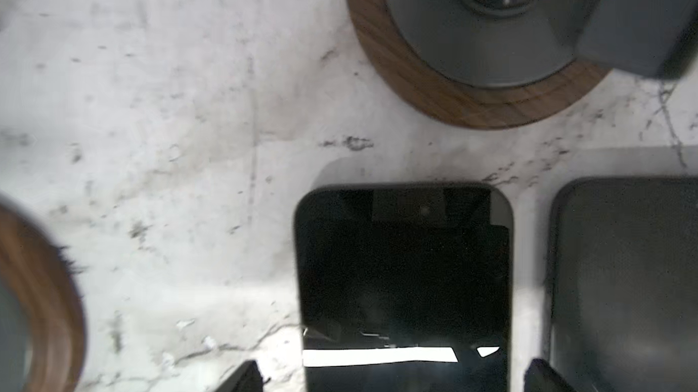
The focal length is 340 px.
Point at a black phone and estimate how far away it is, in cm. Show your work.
Pixel: (403, 297)
Edge pixels: (302, 343), (509, 343)
Size in pixels = 509 - 302 = 207 px
Physical size: about 7.2 cm
Depth = focal length * physical size / size in pixels = 340 * 7.2 / 207 = 11.8 cm
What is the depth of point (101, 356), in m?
0.130
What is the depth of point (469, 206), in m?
0.109
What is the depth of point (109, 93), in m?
0.116
